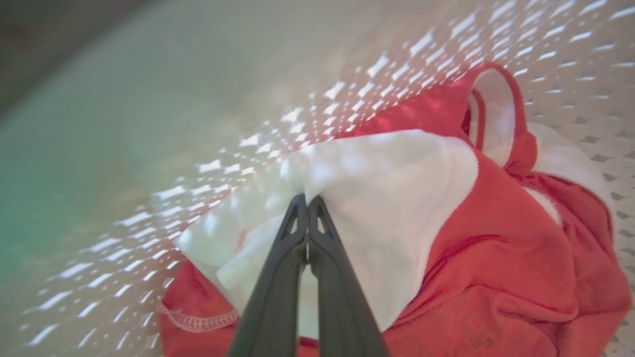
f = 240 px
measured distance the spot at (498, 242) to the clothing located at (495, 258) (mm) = 10
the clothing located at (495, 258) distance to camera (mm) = 130
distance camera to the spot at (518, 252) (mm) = 130
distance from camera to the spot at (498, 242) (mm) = 128
